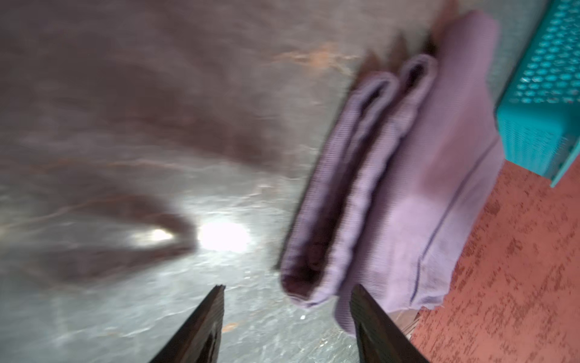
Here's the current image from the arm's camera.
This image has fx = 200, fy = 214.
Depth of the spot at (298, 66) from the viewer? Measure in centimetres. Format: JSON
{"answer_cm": 10.3}

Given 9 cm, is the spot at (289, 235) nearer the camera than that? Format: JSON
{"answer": false}

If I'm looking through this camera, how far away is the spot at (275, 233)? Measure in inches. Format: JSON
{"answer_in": 5.3}

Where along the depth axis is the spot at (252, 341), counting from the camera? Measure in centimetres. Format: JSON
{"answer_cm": 16.0}

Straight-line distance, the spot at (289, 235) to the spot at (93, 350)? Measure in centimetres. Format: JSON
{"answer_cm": 10.9}

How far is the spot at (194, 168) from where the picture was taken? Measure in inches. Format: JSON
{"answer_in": 3.5}

